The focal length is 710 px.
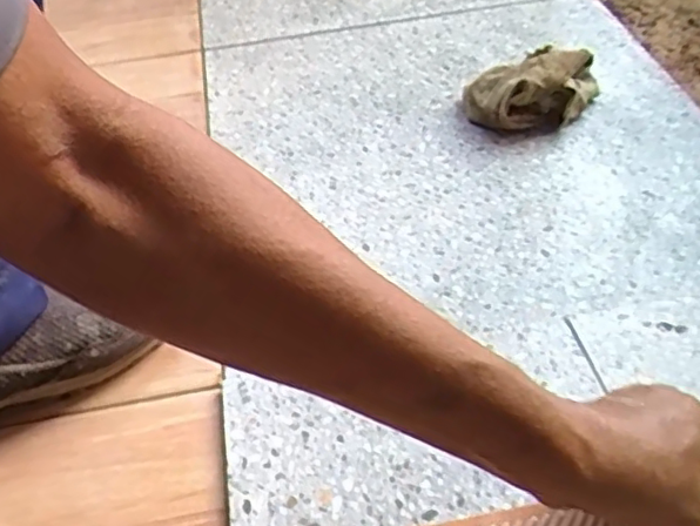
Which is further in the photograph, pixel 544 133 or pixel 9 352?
pixel 544 133

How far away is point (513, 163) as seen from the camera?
68.2 centimetres

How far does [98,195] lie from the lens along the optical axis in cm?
27.6

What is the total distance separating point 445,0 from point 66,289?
0.773 m

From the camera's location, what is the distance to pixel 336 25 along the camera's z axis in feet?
2.894

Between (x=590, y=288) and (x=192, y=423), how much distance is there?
32.6 cm

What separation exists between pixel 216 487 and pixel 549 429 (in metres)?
0.243

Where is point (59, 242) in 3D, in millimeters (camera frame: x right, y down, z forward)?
(-115, -8, 281)

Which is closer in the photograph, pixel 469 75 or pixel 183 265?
pixel 183 265

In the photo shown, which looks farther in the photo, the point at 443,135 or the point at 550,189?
the point at 443,135

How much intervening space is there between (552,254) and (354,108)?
282 mm

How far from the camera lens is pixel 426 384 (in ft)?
1.028

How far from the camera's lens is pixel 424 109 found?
75.5 centimetres

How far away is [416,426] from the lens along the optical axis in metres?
0.330

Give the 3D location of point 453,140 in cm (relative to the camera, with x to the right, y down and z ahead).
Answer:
(10.5, -12.4, 71.5)

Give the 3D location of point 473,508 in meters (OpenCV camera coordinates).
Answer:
(0.076, 0.151, 0.435)

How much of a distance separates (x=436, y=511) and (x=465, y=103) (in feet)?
1.448

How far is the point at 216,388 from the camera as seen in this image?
516mm

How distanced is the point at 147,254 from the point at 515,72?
53.5cm

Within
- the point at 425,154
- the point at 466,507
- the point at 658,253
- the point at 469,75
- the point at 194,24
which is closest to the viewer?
the point at 466,507

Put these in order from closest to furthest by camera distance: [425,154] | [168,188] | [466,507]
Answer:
1. [168,188]
2. [466,507]
3. [425,154]

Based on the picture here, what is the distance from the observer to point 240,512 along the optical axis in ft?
1.452

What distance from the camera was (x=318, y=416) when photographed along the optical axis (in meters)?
0.487
